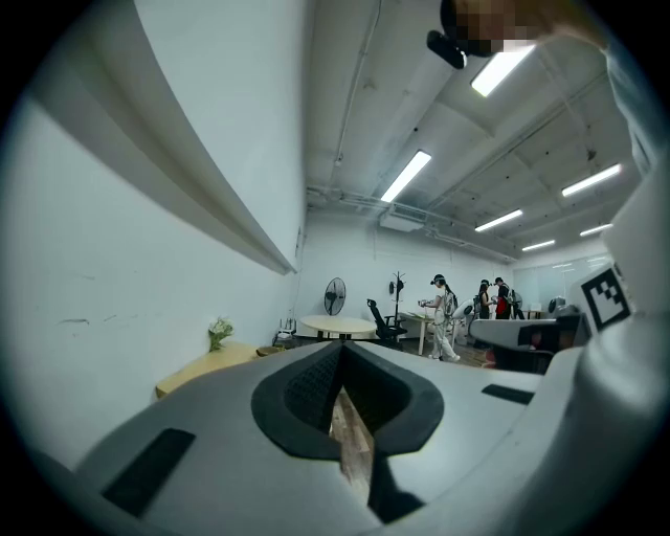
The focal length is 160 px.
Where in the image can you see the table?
[199, 370]

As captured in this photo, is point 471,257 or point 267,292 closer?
point 267,292

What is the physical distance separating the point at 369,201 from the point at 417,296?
2.680m

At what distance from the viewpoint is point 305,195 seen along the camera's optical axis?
282.9cm

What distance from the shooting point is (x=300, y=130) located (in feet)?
4.415

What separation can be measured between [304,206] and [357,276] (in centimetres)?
194.3

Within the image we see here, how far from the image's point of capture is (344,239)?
3766 millimetres

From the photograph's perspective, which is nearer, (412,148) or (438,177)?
(412,148)

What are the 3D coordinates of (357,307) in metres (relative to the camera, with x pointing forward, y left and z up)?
(3.544, -0.489, -0.929)

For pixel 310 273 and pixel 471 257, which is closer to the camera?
pixel 310 273

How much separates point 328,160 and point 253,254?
1.906 meters

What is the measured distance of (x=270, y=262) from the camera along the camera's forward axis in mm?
1744

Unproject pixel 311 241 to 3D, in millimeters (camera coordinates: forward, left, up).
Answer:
(3636, 579, 601)

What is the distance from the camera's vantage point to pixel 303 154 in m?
1.821

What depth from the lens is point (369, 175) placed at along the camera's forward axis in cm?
256.0

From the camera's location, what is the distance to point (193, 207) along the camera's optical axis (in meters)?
0.456

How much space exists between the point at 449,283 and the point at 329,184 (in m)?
4.244

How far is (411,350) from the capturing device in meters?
3.035
